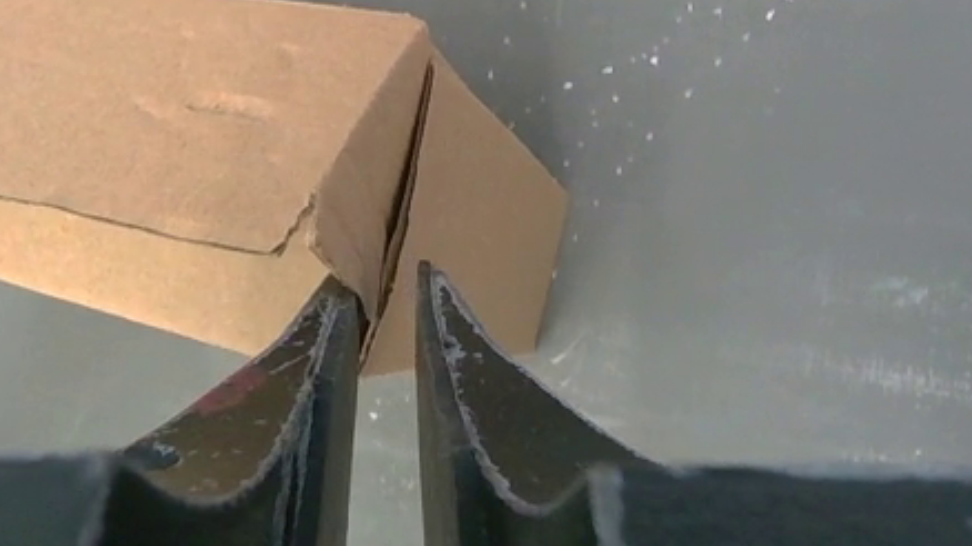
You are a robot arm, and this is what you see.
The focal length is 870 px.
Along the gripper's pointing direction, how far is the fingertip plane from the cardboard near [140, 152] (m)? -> 0.021 m along the approach axis.
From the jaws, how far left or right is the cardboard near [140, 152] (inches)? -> That's 1.7 in to the left.
